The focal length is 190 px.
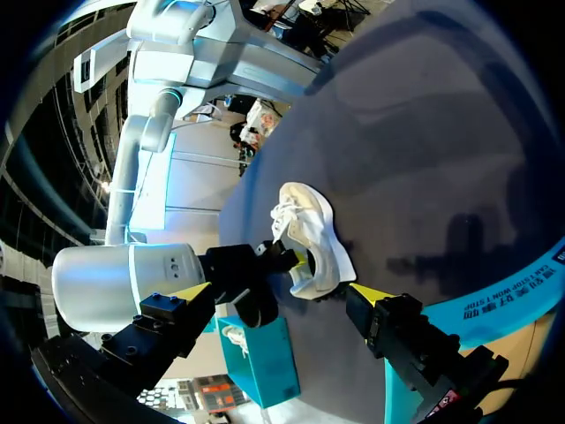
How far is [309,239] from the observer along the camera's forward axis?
1.089ft

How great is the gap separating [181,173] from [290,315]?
2446mm

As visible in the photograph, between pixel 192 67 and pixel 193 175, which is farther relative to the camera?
pixel 193 175

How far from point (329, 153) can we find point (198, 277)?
37.7 cm

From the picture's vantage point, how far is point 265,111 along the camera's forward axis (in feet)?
7.076

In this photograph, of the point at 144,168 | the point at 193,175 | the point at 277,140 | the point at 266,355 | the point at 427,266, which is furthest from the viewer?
the point at 193,175

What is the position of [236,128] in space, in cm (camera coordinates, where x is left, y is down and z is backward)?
(71.2, -140.5, -269.2)

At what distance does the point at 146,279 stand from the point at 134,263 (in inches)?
0.81

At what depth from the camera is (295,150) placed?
527 mm

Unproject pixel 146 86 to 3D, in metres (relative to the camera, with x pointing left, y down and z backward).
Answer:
(0.535, -0.518, -0.454)

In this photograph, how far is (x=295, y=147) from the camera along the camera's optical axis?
1.732 feet

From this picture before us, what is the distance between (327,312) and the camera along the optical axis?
15.00 inches

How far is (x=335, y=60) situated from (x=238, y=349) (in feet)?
3.789

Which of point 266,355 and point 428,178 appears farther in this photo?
point 266,355

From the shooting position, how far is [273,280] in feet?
1.928

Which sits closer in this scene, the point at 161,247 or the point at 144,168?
the point at 161,247

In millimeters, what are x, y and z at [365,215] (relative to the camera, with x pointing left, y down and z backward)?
(-158, -1, -325)

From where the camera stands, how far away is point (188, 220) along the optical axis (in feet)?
7.220

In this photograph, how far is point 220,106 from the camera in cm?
255.4

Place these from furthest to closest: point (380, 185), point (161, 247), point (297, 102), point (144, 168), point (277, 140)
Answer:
point (144, 168) > point (277, 140) > point (297, 102) > point (380, 185) > point (161, 247)

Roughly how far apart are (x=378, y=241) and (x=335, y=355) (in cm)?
28.7

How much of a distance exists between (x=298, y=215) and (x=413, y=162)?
0.238 metres

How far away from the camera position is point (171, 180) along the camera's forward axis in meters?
2.184
